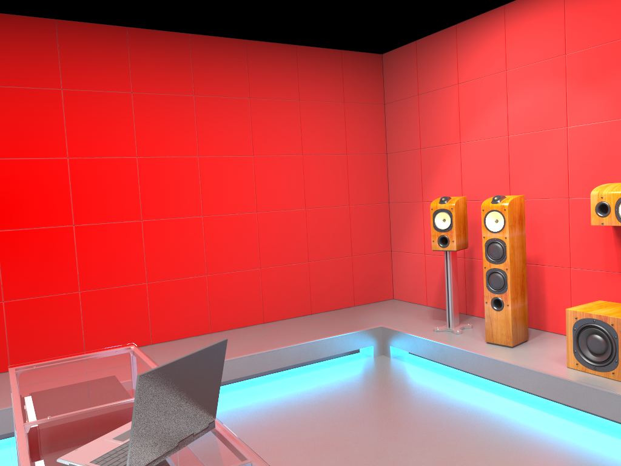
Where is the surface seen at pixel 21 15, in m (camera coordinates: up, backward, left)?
(1.53, -3.80, 2.04)

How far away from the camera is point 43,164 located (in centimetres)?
389

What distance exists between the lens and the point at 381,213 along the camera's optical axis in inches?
216

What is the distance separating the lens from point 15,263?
3.81 m

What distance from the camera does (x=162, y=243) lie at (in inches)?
171

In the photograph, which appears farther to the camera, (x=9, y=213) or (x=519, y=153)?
(x=519, y=153)

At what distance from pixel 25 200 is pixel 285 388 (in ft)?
7.53

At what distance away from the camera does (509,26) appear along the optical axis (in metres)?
4.11

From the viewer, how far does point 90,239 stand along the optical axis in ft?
13.3

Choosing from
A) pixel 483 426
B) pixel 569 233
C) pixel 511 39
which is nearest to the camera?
pixel 483 426

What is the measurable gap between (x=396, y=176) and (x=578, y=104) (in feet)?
6.50

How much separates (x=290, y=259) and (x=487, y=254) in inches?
73.3

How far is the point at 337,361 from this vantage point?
14.5 ft

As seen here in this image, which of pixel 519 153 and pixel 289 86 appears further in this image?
pixel 289 86

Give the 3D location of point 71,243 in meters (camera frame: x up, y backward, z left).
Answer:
(-0.07, -4.00, 1.77)

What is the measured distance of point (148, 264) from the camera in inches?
169

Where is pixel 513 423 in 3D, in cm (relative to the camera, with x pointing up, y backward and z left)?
(-110, -310, -117)

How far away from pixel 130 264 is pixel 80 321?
0.55 metres

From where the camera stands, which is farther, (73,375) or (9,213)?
(9,213)

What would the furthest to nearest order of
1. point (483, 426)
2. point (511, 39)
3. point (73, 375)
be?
point (511, 39) → point (483, 426) → point (73, 375)

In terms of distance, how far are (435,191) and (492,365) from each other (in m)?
1.90

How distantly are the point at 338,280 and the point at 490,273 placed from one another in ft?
5.85

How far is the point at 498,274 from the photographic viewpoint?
3.72 meters
